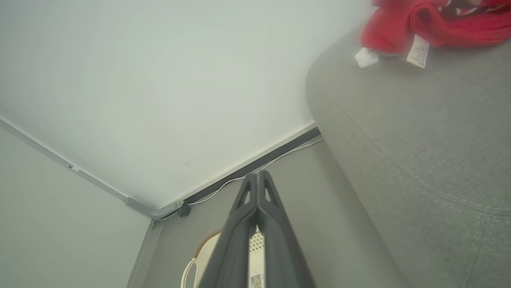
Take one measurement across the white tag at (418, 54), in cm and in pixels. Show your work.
Physical span: about 3.1 cm
Edge pixels: (415, 64), (423, 39)
Span in pixels = sqrt((423 - 415)^2 + (64 - 39)^2) = 26 px
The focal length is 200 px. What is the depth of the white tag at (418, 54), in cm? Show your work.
Distance from the camera = focal length * physical span / span in pixels = 200 * 3.1 / 26 = 23.8 cm
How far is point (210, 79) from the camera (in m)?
0.68
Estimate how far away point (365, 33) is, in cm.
27.6
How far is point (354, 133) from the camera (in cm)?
28.7
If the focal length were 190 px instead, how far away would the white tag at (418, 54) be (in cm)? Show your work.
Distance from the camera = focal length * physical span / span in pixels = 190 * 3.1 / 26 = 22.7 cm
